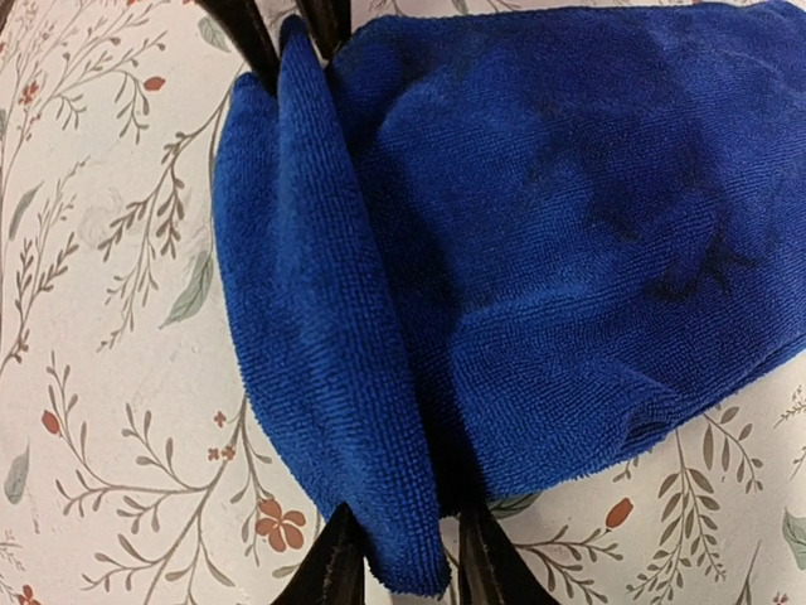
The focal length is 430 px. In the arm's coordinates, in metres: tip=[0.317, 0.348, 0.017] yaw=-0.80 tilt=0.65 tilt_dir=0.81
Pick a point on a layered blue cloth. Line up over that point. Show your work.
Layered blue cloth: pixel (510, 236)
Spot straight below the gripper: (410, 519)
Error right in the picture ≈ 0.027 m
Error up in the picture ≈ 0.068 m
Picture right, in the arm's axes = (cos(yaw), sin(yaw)) = (cos(-0.80), sin(-0.80)) = (0.697, -0.717)
Picture up, in the arm's axes = (-sin(yaw), cos(yaw)) = (0.717, 0.697)
Move = error right × picture right + error up × picture up = 0.027 × (0.697, -0.717) + 0.068 × (0.717, 0.697) = (0.068, 0.028) m
Goal = tip + move = (0.317, 0.348) + (0.068, 0.028) = (0.385, 0.376) m
Length of the move = √(0.068² + 0.028²) = 0.074 m
Lined up already (within 0.02 m)? 0.074 ≥ 0.02, so no
